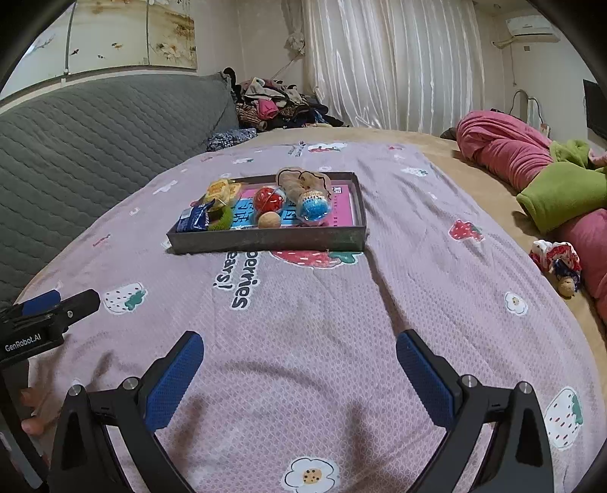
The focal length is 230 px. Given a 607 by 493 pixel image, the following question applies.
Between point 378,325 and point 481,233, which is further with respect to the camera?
point 481,233

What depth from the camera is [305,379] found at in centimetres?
15.8

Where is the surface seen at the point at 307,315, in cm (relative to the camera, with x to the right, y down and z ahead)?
(0.5, 4.5, 20.7)

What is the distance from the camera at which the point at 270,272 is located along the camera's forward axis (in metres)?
0.274

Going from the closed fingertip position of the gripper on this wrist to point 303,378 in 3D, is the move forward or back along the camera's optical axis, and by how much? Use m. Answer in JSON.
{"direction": "forward", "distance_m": 0.029}

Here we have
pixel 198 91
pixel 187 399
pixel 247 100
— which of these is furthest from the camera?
pixel 247 100

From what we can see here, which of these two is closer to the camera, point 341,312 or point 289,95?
point 341,312

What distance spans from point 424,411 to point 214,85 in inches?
75.22

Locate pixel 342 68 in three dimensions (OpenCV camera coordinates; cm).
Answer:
(42.2, -205.8, 175.7)

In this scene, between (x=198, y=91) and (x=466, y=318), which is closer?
(x=466, y=318)

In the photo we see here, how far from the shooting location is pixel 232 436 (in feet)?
0.398

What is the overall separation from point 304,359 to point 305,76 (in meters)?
2.843

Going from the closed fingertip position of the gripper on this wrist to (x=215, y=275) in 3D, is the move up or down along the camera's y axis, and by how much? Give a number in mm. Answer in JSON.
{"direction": "up", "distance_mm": 23}

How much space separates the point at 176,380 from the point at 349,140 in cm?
111.5

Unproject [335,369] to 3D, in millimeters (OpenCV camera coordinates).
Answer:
(25, 79, 163)

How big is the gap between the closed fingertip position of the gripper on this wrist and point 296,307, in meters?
0.089

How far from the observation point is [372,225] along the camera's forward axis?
33.3 centimetres

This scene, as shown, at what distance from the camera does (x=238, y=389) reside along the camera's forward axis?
0.151 meters

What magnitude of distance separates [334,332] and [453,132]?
69.84 inches

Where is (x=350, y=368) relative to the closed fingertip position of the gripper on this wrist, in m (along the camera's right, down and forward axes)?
(0.036, 0.042, 0.034)

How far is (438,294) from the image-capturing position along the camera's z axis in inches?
8.21

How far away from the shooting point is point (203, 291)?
0.254m

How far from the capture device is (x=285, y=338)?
189 millimetres

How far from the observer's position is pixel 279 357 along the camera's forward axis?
17.5 centimetres

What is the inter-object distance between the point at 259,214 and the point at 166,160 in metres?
0.868

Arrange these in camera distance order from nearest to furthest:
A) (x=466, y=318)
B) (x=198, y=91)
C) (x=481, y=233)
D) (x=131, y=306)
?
(x=466, y=318), (x=131, y=306), (x=481, y=233), (x=198, y=91)

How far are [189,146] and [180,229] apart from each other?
983mm
